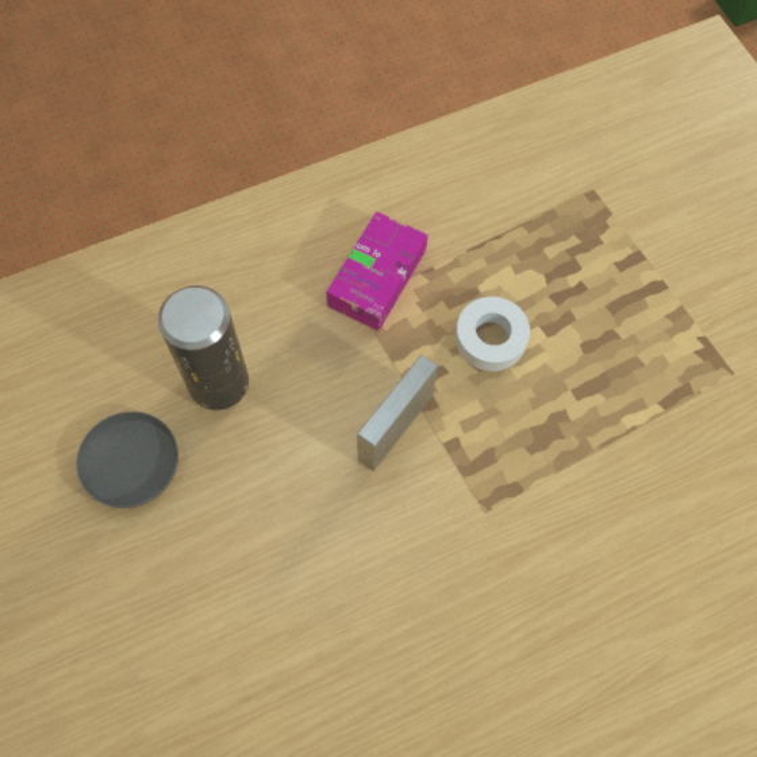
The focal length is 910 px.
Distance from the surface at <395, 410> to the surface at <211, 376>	0.146 m
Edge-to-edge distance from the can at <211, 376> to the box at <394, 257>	0.093 m
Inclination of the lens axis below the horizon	67°
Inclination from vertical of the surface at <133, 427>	89°
